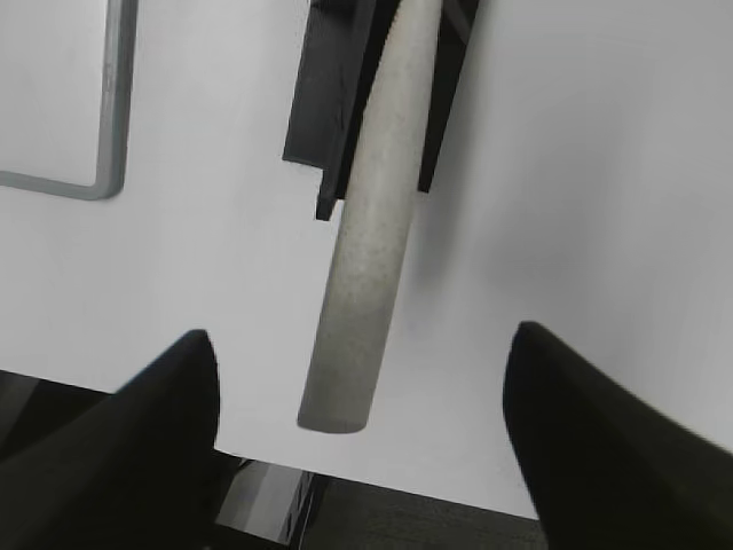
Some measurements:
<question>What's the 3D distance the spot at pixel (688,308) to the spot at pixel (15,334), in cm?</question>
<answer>Going straight from the spot at pixel (688,308) to the spot at pixel (15,334) covers 38.6 cm.</answer>
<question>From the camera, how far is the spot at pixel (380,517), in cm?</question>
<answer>The distance between the lens and the spot at pixel (380,517) is 128.2 cm.</answer>
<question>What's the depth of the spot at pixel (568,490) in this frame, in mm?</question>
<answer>The spot at pixel (568,490) is at a depth of 92 mm.</answer>
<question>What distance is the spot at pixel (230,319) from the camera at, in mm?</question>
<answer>In camera coordinates, the spot at pixel (230,319) has a depth of 326 mm.</answer>
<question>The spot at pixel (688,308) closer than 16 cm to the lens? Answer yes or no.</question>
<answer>no</answer>
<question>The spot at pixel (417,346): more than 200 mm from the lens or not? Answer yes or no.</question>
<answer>yes</answer>
